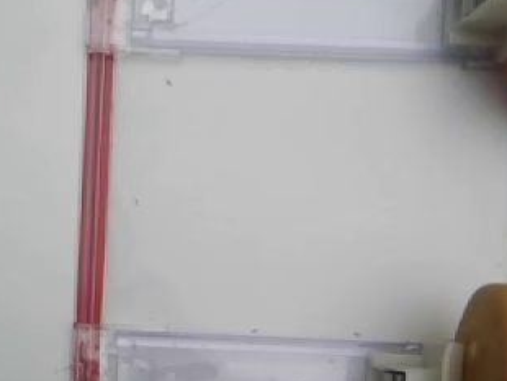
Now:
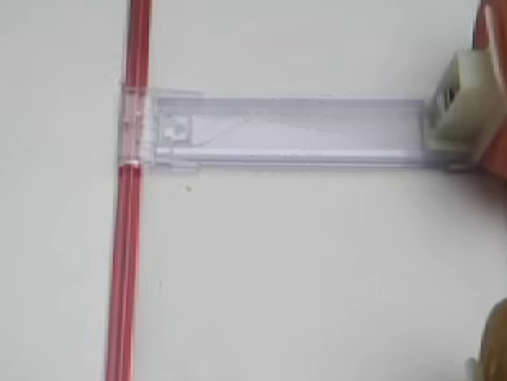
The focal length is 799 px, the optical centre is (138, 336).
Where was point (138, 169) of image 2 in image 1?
[110, 56]
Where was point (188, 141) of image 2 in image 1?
[170, 21]
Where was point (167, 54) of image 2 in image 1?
out of view
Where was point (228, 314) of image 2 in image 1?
[207, 238]
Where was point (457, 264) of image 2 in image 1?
[459, 183]
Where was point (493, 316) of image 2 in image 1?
[478, 298]
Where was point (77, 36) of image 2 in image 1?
out of view
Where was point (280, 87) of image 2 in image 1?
out of view
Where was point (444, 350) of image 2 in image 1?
[430, 282]
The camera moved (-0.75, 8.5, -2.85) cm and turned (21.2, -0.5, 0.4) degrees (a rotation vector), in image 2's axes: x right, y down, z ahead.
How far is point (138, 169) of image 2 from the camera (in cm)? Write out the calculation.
Match in image 1: (110, 56)
Lens distortion: small
Corrected for the turn = (110, 56) rotated by (-21.2, 0.5, -0.4) degrees = (118, 363)
Parallax in y = 363 - 169 = 194 px
Pixels from centre = 363 - 336 = 27 px
Depth = (focal length × move down - pixels from centre × move ahead) / parallax = (799 × 8.5 - 27 × (-2.85)) / 194 = (6791.5 - (-76.95)) / 194 = 6868.45 / 194 = 35.4 cm
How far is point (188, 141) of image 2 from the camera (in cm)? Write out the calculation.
Match in image 1: (170, 21)
Lens distortion: small
Corrected for the turn = (170, 21) rotated by (-21.2, 0.5, -0.4) degrees = (174, 331)
Parallax in y = 331 - 141 = 190 px
Pixels from centre = 331 - 336 = -5 px
Depth = (focal length × move down - pixels from centre × move ahead) / parallax = (799 × 8.5 - (-5) × (-2.85)) / 190 = (6791.5 - 14.25) / 190 = 6777.25 / 190 = 35.7 cm
